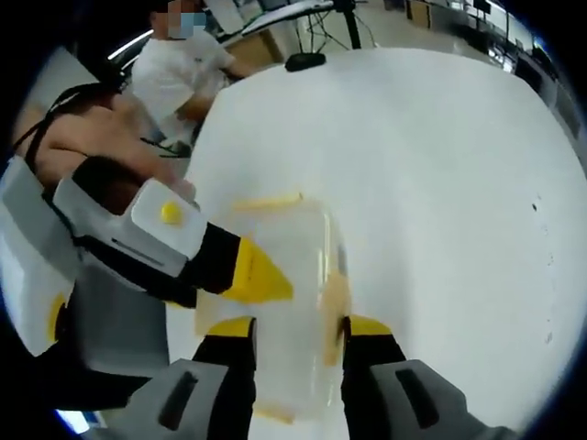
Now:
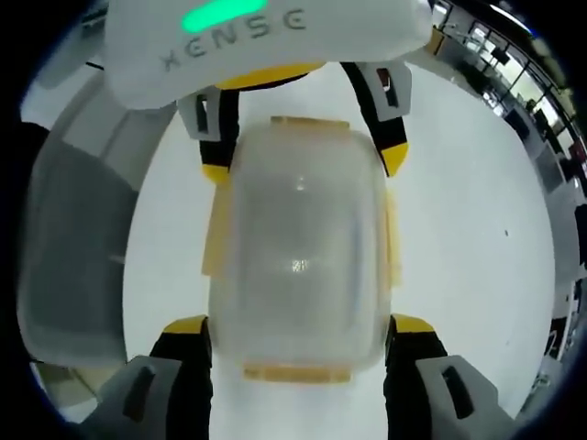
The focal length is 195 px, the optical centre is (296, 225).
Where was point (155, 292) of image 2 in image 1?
[189, 316]
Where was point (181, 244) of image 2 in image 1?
hidden
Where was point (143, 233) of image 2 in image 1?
hidden
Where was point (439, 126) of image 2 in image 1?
[429, 106]
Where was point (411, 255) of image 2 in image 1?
[400, 264]
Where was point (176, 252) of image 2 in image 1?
hidden
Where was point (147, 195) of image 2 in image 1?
hidden
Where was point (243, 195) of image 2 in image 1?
hidden
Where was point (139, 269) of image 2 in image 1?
hidden
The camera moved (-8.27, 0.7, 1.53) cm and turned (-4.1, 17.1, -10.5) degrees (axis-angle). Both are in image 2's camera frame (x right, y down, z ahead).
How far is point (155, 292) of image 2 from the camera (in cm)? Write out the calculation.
Match in image 1: (189, 316)
Lens distortion: too large to triangulate
Estimated depth ≈ 16.3 cm
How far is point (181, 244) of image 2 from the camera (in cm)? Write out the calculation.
Match in image 1: hidden, so can't triangulate
Estimated depth ≈ 18.0 cm
